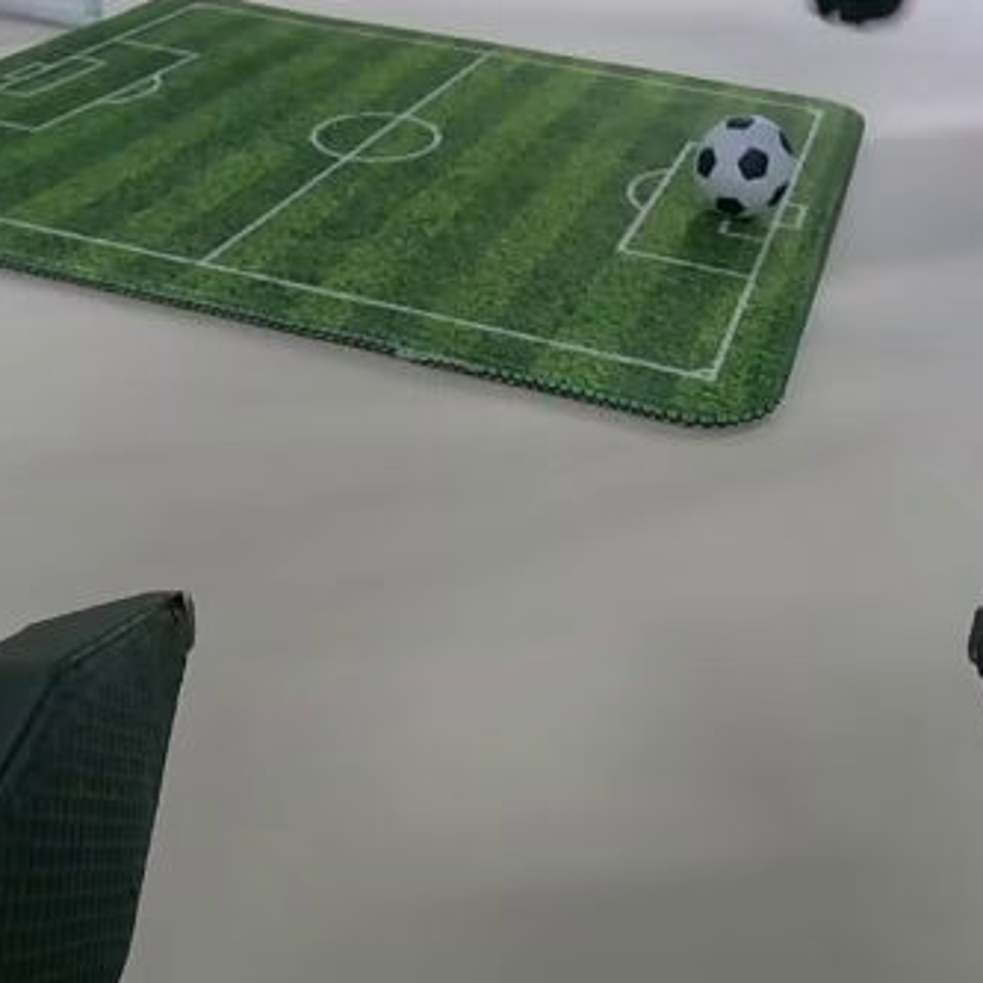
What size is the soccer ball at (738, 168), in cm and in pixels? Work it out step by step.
Physical size ≈ 2.3 cm
Endpoints: (700, 188), (789, 143)
Size in pixels = √((789 − 700)² + (188 − 143)²) = 100 px
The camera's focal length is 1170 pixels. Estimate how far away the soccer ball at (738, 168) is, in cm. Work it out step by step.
Distance from the camera = focal length × physical size / size in pixels = 1170 × 2.3 / 100 = 26.9 cm
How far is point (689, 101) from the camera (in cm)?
33.0
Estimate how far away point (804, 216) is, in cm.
26.6
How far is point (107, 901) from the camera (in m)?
0.08
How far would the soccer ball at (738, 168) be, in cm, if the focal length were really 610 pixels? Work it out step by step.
Distance from the camera = focal length × physical size / size in pixels = 610 × 2.3 / 100 = 14.0 cm
